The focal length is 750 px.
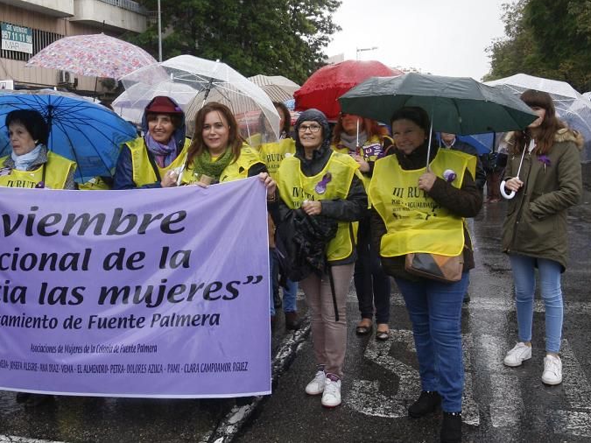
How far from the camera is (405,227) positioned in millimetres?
4066

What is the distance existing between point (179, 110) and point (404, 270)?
2.06 metres

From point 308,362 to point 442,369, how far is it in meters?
1.40

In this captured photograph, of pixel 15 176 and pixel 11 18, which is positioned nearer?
pixel 15 176

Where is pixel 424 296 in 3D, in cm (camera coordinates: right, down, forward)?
(69, 40, 415)

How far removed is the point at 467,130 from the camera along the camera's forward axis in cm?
395

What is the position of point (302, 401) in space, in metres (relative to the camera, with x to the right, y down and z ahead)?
(0.04, 1.06, 4.44)

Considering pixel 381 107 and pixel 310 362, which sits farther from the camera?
pixel 310 362

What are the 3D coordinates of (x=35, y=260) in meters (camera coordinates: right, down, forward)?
(-1.49, 0.22, 4.19)

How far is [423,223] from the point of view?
4.01 meters

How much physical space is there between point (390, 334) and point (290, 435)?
2.20 metres

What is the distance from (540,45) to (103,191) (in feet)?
91.3

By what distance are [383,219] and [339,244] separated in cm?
32

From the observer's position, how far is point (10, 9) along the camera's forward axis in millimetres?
25069

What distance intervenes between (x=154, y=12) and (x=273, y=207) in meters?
30.5

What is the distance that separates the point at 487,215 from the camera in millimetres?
13948

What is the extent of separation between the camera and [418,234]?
3962mm

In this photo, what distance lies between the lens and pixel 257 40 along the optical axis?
1260 inches

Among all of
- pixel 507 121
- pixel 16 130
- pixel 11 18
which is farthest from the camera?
pixel 11 18

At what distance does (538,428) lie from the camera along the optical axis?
4.12m

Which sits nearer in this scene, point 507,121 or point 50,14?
point 507,121

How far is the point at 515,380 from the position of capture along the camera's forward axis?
4.89 metres

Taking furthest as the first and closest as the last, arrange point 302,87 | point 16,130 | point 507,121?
1. point 302,87
2. point 16,130
3. point 507,121
